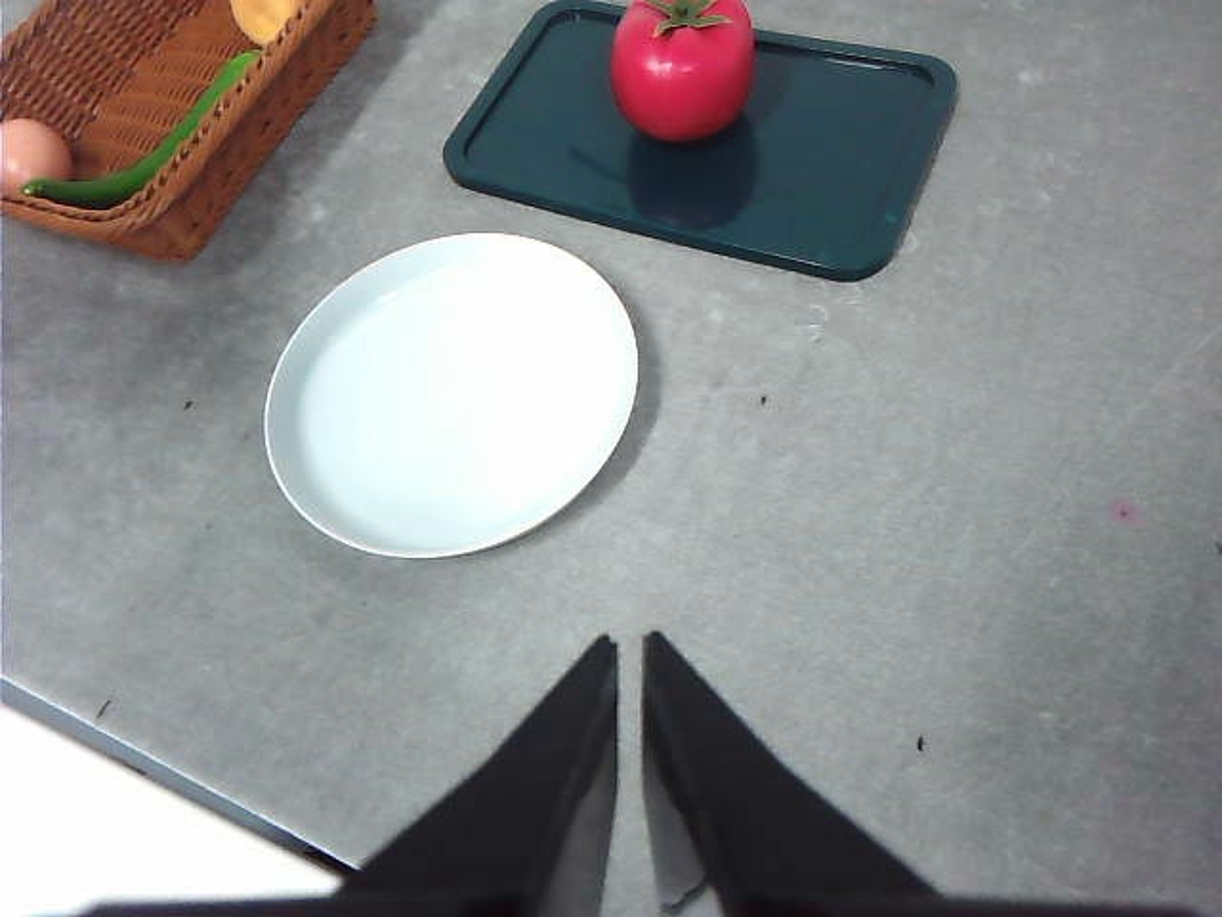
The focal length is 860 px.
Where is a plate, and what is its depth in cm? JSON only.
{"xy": [455, 394], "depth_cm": 43.4}
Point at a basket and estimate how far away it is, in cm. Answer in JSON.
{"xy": [172, 96], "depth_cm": 57.6}
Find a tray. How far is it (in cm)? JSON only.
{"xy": [821, 163], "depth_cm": 47.0}
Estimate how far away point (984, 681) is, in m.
0.339
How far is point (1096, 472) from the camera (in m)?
0.372
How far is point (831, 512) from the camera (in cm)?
38.1
